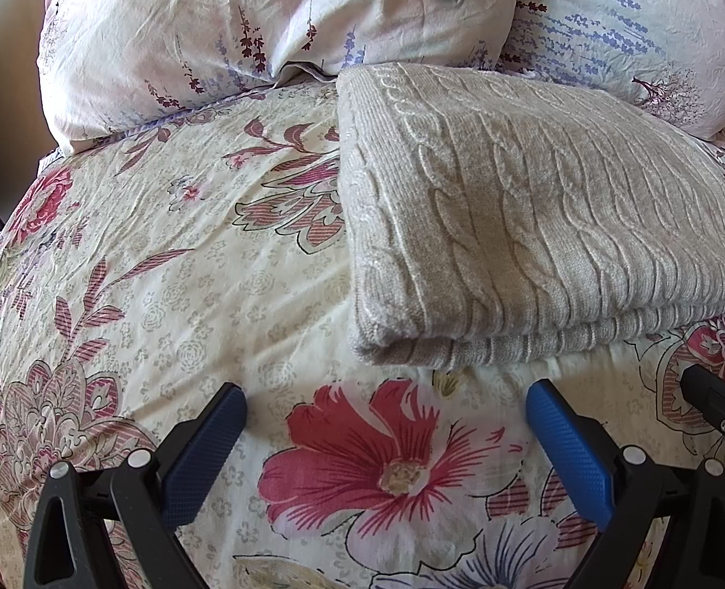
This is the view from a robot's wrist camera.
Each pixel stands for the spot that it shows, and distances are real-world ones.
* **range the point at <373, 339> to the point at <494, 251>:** 4.9 centimeters.
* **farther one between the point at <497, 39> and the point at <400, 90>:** The point at <497, 39>.
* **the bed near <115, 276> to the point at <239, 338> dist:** 10.1 centimeters.
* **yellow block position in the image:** Not in this picture.
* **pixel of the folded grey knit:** <543, 221>
